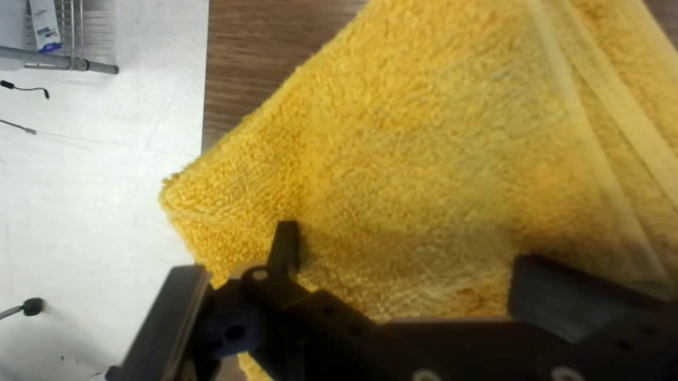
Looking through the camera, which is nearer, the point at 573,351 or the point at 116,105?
the point at 573,351

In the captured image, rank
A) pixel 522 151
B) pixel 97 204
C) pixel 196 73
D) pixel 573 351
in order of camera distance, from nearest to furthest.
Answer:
1. pixel 573 351
2. pixel 522 151
3. pixel 196 73
4. pixel 97 204

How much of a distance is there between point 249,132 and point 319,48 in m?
0.04

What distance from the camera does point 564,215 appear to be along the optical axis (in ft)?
0.41

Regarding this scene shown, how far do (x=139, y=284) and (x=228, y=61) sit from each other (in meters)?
1.20

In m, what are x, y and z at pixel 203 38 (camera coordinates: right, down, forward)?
(-0.343, -0.388, 0.987)

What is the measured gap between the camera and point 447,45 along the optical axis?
0.405ft

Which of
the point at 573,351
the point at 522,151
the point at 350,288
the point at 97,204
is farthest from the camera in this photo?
the point at 97,204

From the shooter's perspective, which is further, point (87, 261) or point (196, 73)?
point (87, 261)

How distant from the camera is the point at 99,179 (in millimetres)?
1174

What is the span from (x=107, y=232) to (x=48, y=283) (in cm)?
33.4

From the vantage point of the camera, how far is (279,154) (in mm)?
146

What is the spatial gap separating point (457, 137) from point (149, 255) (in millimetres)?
1194

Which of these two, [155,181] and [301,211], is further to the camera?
[155,181]

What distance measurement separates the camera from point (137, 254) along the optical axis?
3.804ft

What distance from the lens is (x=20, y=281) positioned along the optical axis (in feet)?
4.40

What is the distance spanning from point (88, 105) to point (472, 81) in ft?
4.29

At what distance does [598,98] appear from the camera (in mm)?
116

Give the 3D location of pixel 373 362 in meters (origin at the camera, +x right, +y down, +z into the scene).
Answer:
(0.007, 0.033, 0.074)

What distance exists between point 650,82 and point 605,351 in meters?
0.08

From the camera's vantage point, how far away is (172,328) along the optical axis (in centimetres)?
8.9

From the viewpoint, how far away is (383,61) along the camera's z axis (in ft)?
0.42

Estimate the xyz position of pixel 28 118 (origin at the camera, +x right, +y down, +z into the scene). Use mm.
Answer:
(-984, -231, 1236)
